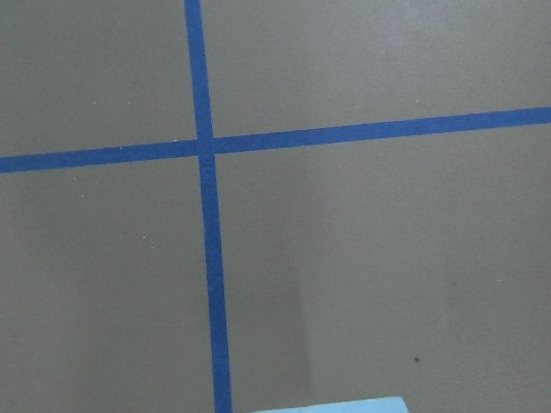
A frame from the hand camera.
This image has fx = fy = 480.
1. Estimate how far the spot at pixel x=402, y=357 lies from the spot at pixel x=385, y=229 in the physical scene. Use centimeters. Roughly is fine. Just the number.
7
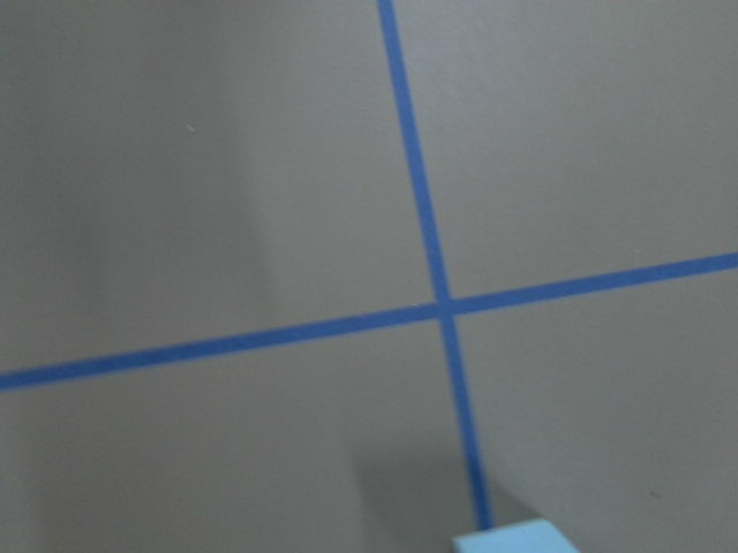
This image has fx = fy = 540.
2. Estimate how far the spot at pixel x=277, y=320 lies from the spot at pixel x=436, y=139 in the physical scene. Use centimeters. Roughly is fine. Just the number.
15
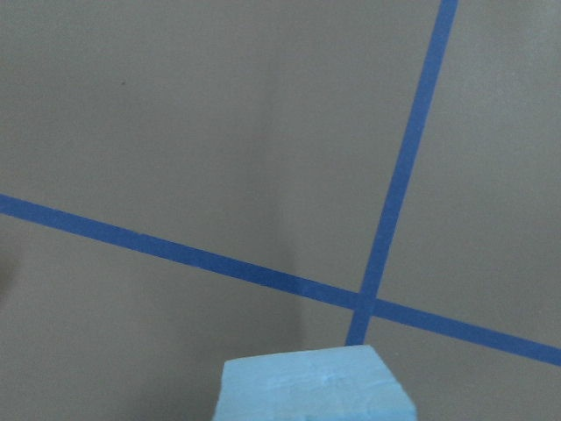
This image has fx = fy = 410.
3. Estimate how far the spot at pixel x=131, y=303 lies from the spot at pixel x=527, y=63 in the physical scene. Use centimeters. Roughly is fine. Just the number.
27
